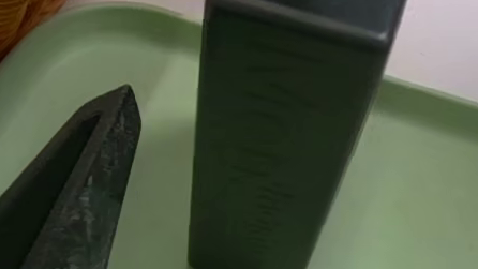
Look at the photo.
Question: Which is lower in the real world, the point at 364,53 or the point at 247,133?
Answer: The point at 247,133.

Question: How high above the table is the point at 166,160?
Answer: ~0.0 centimeters.

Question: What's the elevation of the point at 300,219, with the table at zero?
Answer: ~4.4 centimeters.

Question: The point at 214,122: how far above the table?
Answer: ~7.2 centimeters.

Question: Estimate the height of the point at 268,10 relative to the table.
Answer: ~10.3 centimeters.

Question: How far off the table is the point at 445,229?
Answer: ~0.0 centimeters.

